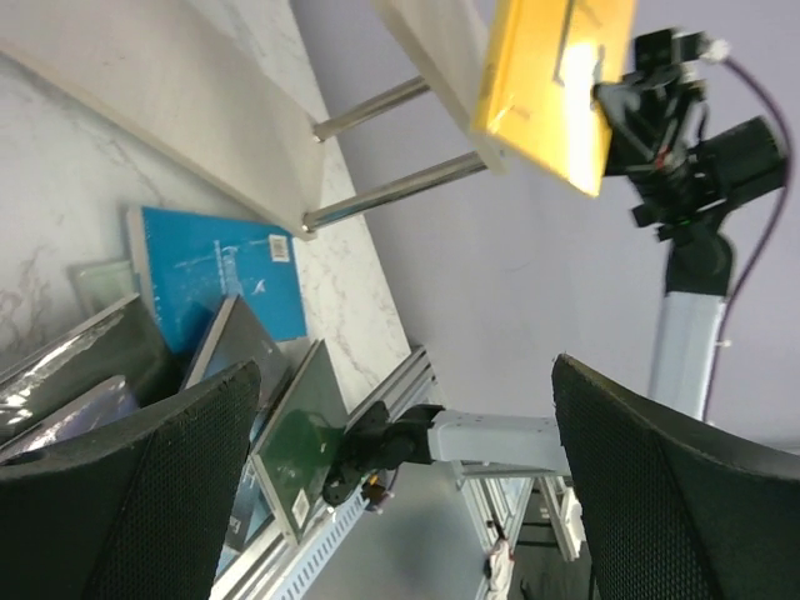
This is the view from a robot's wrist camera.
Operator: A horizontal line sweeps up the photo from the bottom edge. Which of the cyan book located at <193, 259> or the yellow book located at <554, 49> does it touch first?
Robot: The cyan book.
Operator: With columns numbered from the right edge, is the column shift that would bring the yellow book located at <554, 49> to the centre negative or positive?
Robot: Positive.
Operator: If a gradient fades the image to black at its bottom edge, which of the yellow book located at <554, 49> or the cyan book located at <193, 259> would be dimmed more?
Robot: The cyan book.
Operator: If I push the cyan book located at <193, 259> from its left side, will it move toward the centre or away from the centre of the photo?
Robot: Toward the centre.
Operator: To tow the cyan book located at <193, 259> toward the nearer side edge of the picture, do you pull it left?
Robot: Yes.
